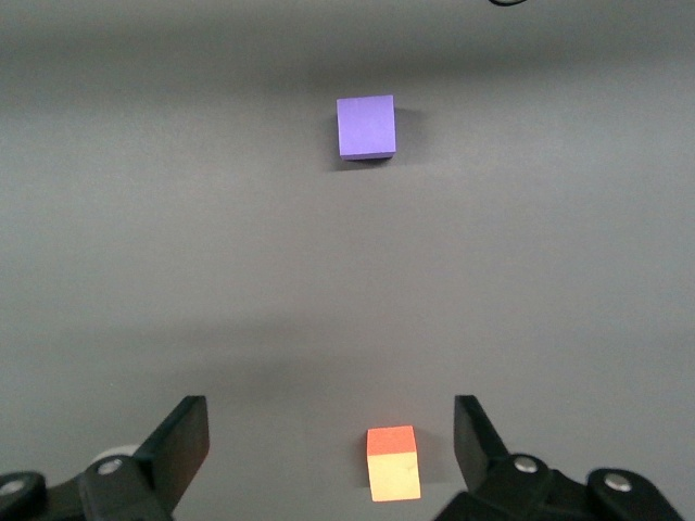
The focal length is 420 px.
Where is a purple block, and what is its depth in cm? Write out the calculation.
Location: (365, 118)
Endpoints: (364, 96), (368, 158)
Span in pixels = √((368 - 364)² + (158 - 96)²) = 62 px
Actual span ≈ 6.6 cm
Depth = focal length × actual span / span in pixels = 420 × 6.6 / 62 = 44.7 cm
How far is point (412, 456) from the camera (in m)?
0.506
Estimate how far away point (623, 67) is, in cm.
48.6
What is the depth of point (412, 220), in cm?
52.3
